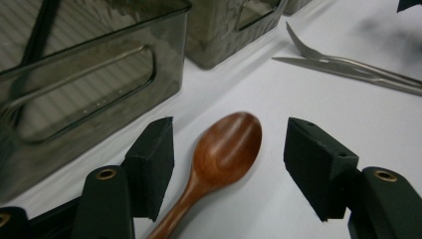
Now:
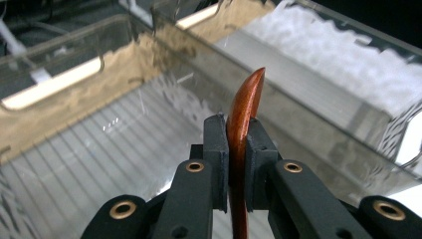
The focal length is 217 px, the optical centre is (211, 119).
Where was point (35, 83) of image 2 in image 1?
out of view
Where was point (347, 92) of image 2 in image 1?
out of view
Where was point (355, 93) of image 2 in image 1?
out of view
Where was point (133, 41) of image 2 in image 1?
out of view
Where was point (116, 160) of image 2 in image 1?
out of view
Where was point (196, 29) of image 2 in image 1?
out of view
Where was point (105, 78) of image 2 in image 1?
out of view
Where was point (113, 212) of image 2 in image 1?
on the gripper
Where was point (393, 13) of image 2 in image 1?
out of view
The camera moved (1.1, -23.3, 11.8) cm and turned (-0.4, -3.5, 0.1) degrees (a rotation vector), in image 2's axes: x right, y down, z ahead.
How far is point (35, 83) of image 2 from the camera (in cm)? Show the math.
Same point in image 1: out of view, so can't triangulate
Estimated depth ≈ 17.7 cm
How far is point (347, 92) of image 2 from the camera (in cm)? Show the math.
Same point in image 1: out of view, so can't triangulate
Estimated depth ≈ 27.7 cm
